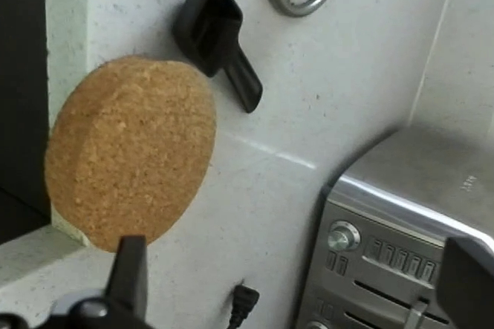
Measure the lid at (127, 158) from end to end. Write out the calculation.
Actual span ≈ 10.7 cm
Edges: (105, 251), (152, 58)
Apparent span = √((152 - 105)² + (251 - 58)²) = 199 px
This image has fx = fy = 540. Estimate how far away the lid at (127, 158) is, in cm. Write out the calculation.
Depth = focal length × actual span / apparent span = 540 × 10.7 / 199 = 29.0 cm
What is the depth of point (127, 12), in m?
0.290
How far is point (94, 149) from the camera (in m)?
0.265
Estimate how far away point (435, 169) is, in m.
0.627
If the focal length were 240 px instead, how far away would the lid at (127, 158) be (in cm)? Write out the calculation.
Depth = focal length × actual span / apparent span = 240 × 10.7 / 199 = 12.9 cm
